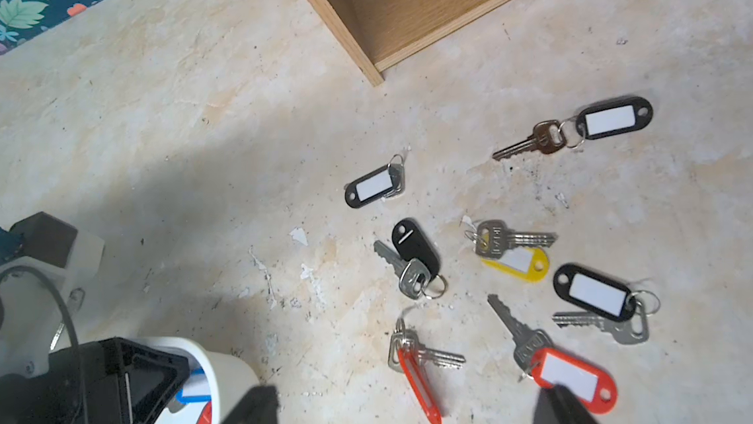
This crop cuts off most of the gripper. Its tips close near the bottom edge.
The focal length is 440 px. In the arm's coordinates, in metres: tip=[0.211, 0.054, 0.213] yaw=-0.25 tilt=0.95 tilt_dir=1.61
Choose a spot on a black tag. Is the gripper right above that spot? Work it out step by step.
Black tag: pixel (587, 289)
Where the gripper would land: (524, 390)
Gap right in the picture: about 0.044 m
Gap up in the picture: about 0.053 m
Picture right, in the arm's axes = (cos(yaw), sin(yaw)) = (cos(-0.25), sin(-0.25)) = (0.969, -0.247)
Picture up, in the arm's axes = (-sin(yaw), cos(yaw)) = (0.247, 0.969)
Move = gap right * picture right + gap up * picture up = 0.044 * (0.969, -0.247) + 0.053 * (0.247, 0.969) = (0.056, 0.040) m
New position = tip + move = (0.211, 0.054) + (0.056, 0.040) = (0.267, 0.094) m
Distance to move = sqrt(0.056^2 + 0.040^2) = 0.069 m
Lined up (within 0.02 m)? 0.069 >= 0.02, so no
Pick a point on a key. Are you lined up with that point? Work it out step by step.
Key: pixel (494, 237)
Where the gripper would land: (524, 390)
Gap right in the picture: about -0.009 m
Gap up in the picture: about 0.089 m
Picture right, in the arm's axes = (cos(yaw), sin(yaw)) = (cos(-0.25), sin(-0.25)) = (0.969, -0.247)
Picture up, in the arm's axes = (-sin(yaw), cos(yaw)) = (0.247, 0.969)
Move = gap right * picture right + gap up * picture up = -0.009 * (0.969, -0.247) + 0.089 * (0.247, 0.969) = (0.013, 0.088) m
New position = tip + move = (0.211, 0.054) + (0.013, 0.088) = (0.224, 0.142) m
Distance to move = sqrt(0.013^2 + 0.088^2) = 0.089 m
Lined up (within 0.02 m)? 0.089 >= 0.02, so no
